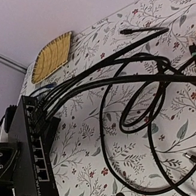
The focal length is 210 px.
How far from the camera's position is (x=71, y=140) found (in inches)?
19.57

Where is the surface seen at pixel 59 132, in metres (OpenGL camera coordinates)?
(-0.104, -0.095, -0.546)

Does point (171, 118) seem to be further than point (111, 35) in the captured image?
No

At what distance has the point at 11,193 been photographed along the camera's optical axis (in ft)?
1.270

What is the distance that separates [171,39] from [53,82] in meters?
0.420

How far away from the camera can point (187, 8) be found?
379mm

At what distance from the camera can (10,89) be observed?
907 mm

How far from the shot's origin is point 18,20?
644 mm

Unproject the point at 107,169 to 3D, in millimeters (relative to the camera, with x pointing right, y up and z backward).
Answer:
(21, -139, -384)

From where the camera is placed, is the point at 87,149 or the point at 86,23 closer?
the point at 87,149

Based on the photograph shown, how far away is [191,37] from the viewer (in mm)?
351

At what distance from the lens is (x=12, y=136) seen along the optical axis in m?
0.313

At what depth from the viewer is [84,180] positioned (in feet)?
1.357

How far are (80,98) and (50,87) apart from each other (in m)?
0.176

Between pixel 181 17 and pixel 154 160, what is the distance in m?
0.285

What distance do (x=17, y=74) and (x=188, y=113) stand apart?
0.845 metres

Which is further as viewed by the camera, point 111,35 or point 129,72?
point 111,35
